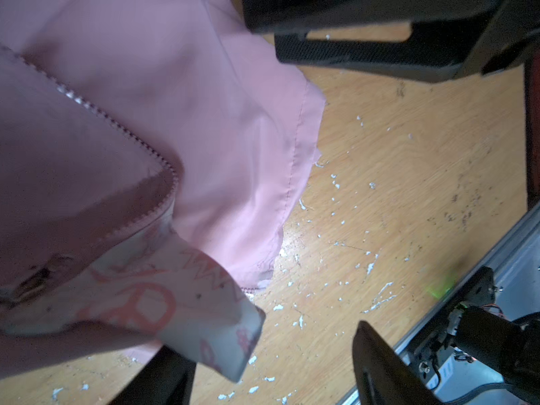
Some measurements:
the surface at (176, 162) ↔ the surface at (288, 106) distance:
93 mm
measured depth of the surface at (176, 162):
136 mm
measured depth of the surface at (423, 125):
265 mm
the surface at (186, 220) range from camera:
148 mm
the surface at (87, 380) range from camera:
156 mm
